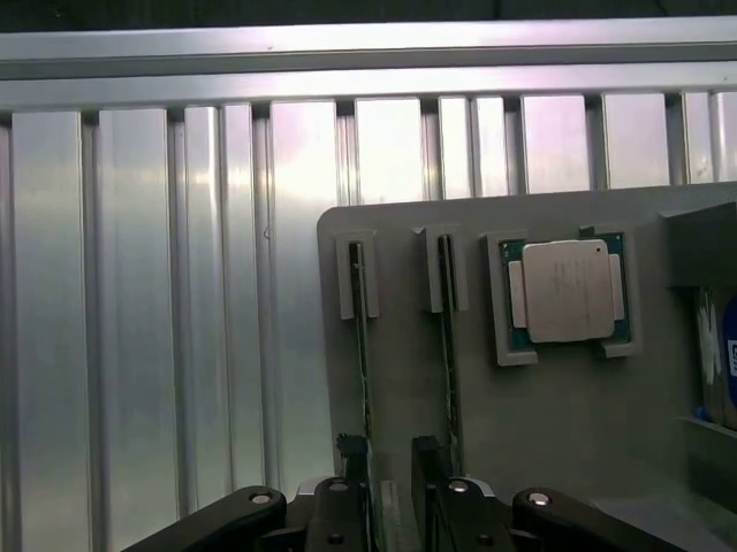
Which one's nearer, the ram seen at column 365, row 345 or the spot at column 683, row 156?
ram seen at column 365, row 345
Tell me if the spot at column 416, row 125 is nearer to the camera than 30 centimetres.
Yes.
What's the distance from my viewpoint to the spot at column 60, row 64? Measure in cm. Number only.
21.1
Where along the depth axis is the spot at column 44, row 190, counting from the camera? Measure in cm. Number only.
20.8
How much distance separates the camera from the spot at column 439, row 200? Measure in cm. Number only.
20.8
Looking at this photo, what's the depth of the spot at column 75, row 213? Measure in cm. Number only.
20.8
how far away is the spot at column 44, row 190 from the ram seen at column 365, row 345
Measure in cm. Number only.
16.7
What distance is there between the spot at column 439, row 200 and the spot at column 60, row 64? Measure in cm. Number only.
18.9
